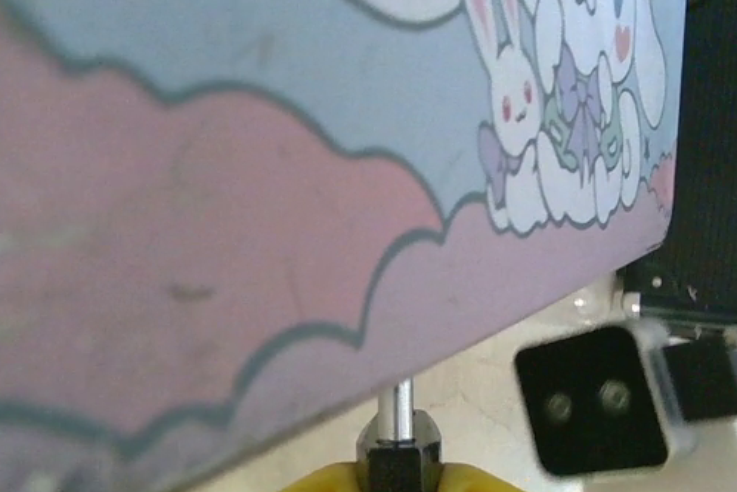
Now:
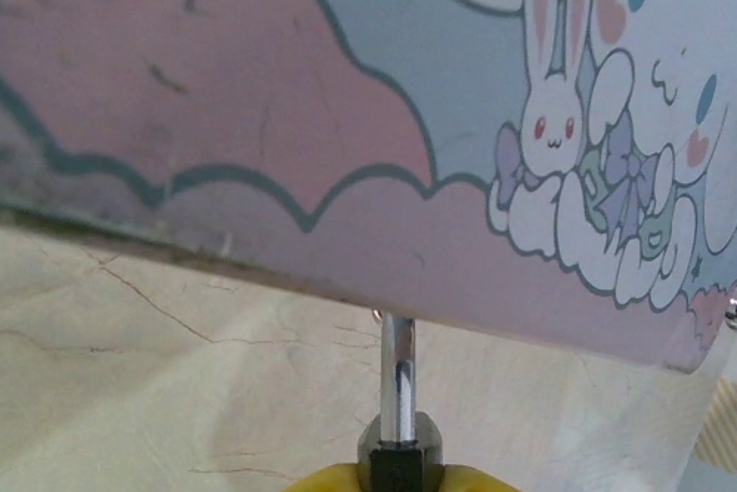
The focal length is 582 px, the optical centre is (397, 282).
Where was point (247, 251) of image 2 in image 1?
moved
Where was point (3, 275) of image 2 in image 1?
out of view
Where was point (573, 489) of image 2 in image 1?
out of view
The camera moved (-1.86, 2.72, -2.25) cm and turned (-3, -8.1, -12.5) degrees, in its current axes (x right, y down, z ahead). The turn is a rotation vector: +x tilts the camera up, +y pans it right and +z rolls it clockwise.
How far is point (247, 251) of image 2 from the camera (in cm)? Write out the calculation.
In image 1: it moved, so can't triangulate
Estimated depth ≈ 5.2 cm
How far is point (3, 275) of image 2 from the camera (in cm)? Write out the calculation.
In image 1: out of view, so can't triangulate
Estimated depth ≈ 9.4 cm
